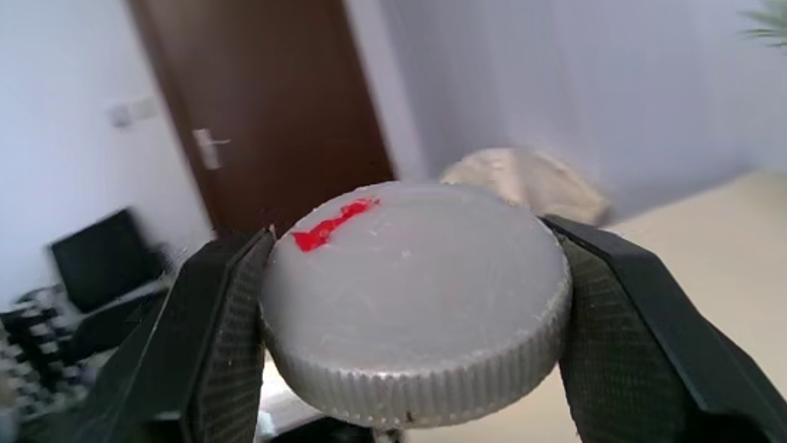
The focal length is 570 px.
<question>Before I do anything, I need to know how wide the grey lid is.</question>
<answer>Approximately 46mm</answer>
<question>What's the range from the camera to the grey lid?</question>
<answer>Approximately 81mm</answer>
